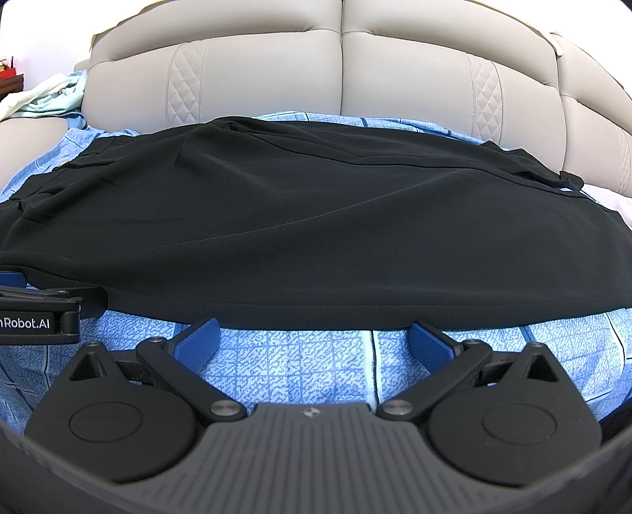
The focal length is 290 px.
In terms of distance from the camera, does the point at (510,388) exceed the point at (226,26)?

no

Does the beige padded headboard at (340,79) fall at a range of less than 1000 millimeters from the camera?

yes

Tell me which of the sheet at (300,364) and the point at (225,40) sits nearer to the lens.

sheet at (300,364)

Depth check: which is nearer the camera, the point at (309,333) or the point at (283,104)?

point at (309,333)

Between the beige padded headboard at (340,79) and the point at (226,26), what's the distance, in millimetres? Just the number.

287

Farther one, the point at (205,220) or the point at (121,90)?

point at (121,90)

